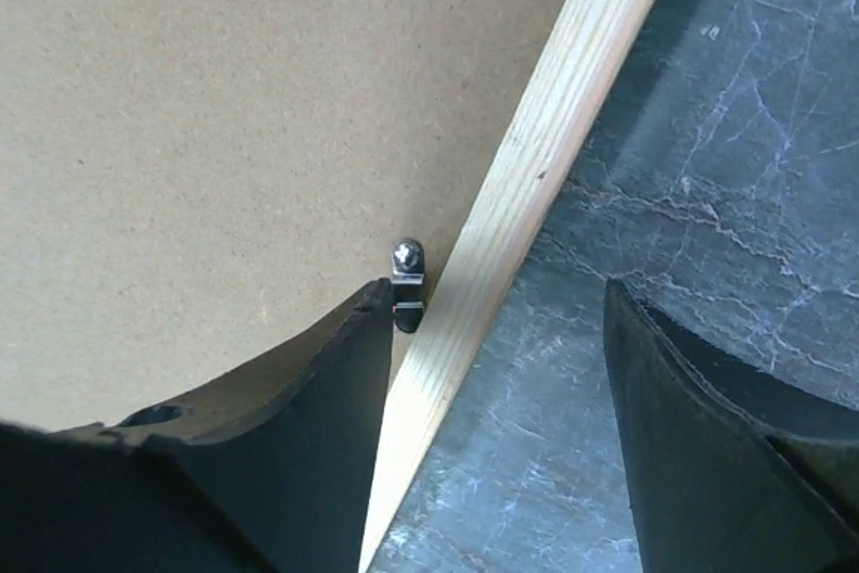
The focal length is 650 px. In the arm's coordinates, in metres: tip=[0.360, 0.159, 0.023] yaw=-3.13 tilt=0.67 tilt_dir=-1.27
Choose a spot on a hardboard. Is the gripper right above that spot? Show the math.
Hardboard: pixel (206, 48)
Spot straight below the gripper: (499, 289)
Gap right in the picture ~ -0.073 m
Gap up in the picture ~ 0.056 m
Picture right, in the arm's axes = (cos(yaw), sin(yaw)) = (cos(-3.13), sin(-3.13)) = (-1.000, -0.012)
Picture up, in the arm's axes = (-sin(yaw), cos(yaw)) = (0.012, -1.000)
Move = gap right * picture right + gap up * picture up = -0.073 * (-1.000, -0.012) + 0.056 * (0.012, -1.000) = (0.074, -0.055) m
New position = tip + move = (0.360, 0.159) + (0.074, -0.055) = (0.434, 0.104) m
Distance to move = sqrt(0.074**2 + (-0.055)**2) = 0.092 m
Lined up (within 0.02 m)? 0.092 >= 0.02, so no
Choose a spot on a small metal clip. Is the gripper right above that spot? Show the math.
Small metal clip: pixel (407, 252)
Spot straight below the gripper: (499, 289)
Gap right in the picture ~ -0.024 m
Gap up in the picture ~ 0.006 m
Picture right, in the arm's axes = (cos(yaw), sin(yaw)) = (cos(-3.13), sin(-3.13)) = (-1.000, -0.012)
Picture up, in the arm's axes = (-sin(yaw), cos(yaw)) = (0.012, -1.000)
Move = gap right * picture right + gap up * picture up = -0.024 * (-1.000, -0.012) + 0.006 * (0.012, -1.000) = (0.024, -0.006) m
New position = tip + move = (0.360, 0.159) + (0.024, -0.006) = (0.384, 0.153) m
Distance to move = sqrt(0.024**2 + (-0.006)**2) = 0.025 m
Lined up (within 0.02 m)? 0.025 >= 0.02, so no
